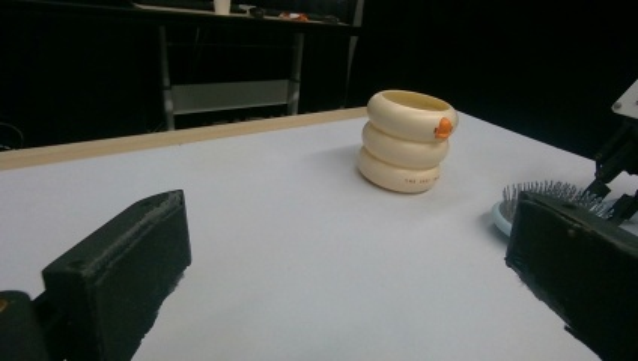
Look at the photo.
How far is the surface at (164, 328) from where the picture was taken? A rough figure will do. Its depth is about 20 cm.
If I'm looking through this camera, how far away is the surface at (5, 217)? A rough figure will do. Somewhere near 27 cm.
camera to the surface at (546, 215) longer than camera to the surface at (531, 130)? True or false? false
